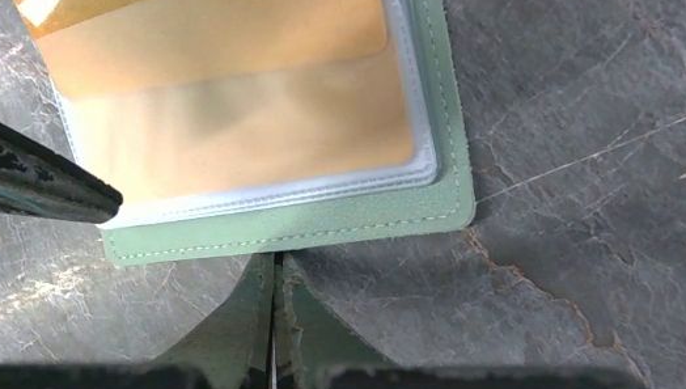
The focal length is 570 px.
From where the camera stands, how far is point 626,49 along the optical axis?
0.119 m

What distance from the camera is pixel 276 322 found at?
9.8cm

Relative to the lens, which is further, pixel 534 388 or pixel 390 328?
pixel 390 328

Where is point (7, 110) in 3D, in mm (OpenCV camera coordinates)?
(-100, -25, 158)

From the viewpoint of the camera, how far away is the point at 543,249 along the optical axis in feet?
0.445

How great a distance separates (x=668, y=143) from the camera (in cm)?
12.3

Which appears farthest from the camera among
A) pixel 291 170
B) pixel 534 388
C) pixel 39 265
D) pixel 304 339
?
pixel 39 265

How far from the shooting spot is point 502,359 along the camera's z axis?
0.146 m

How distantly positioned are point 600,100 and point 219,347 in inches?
3.64

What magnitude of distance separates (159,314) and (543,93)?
0.122 m

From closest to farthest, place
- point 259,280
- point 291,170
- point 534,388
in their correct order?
point 534,388 < point 259,280 < point 291,170

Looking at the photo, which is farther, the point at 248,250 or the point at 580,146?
the point at 248,250

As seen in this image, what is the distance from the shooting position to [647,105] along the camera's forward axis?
0.122m

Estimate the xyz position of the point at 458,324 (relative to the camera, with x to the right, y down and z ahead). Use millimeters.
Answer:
(29, 33, 146)

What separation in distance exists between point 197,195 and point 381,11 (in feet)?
0.220

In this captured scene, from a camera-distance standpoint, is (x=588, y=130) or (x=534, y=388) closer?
(x=534, y=388)

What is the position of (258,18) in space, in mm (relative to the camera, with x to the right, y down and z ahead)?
(-19, -40, 127)

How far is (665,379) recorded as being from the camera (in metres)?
0.139

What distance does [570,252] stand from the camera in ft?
0.441

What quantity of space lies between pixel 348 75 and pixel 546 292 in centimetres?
6.9

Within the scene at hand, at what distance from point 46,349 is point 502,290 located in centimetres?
15.0

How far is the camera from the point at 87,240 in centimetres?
16.6
